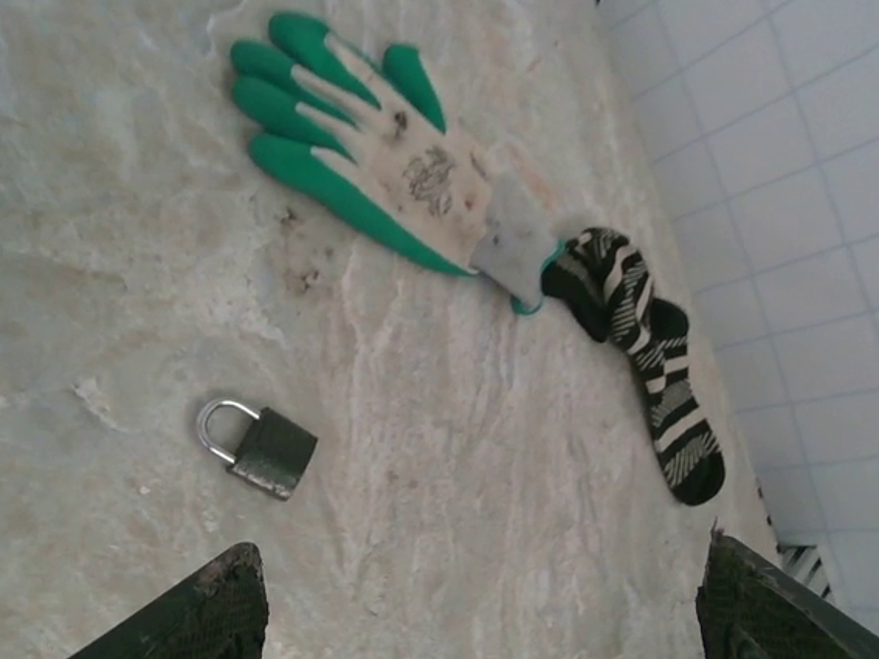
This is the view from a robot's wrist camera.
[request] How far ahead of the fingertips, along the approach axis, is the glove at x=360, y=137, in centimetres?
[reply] 26.6 cm.
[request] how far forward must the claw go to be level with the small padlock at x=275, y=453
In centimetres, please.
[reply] 14.4 cm ahead.
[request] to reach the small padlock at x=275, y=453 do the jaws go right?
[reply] No.
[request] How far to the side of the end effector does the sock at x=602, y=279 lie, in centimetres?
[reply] It's 9.1 cm right.
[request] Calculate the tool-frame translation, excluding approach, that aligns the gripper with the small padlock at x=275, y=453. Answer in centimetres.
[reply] Move 8.8 cm left and 8.1 cm down.
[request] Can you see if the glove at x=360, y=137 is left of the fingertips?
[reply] Yes.
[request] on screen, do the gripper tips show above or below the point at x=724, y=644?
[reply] In the frame, the gripper tips are above the point at x=724, y=644.
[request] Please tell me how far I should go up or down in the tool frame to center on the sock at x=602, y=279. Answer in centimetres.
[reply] It's 7.7 cm down.
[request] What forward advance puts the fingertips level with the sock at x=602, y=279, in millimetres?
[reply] Approx. 355 mm.
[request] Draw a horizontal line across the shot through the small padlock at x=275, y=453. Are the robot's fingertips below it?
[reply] Yes.
